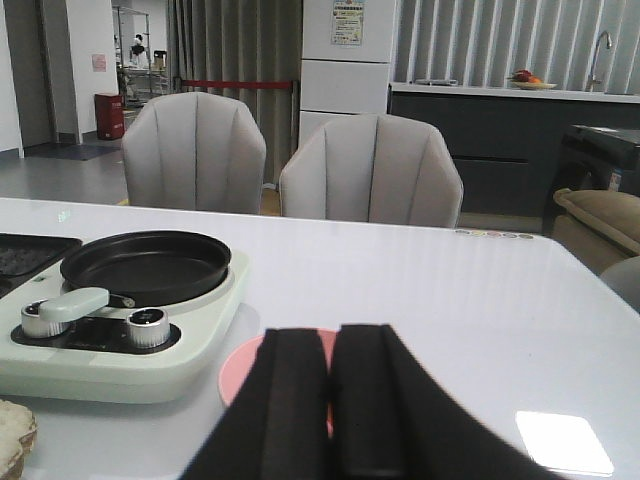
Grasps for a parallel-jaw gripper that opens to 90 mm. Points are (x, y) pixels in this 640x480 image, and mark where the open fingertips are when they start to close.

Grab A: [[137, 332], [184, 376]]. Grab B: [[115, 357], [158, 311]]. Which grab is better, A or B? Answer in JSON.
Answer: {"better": "B", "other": "finger_hits_object"}

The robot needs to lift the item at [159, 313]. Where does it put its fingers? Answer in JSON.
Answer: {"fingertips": [[111, 338], [182, 328]]}

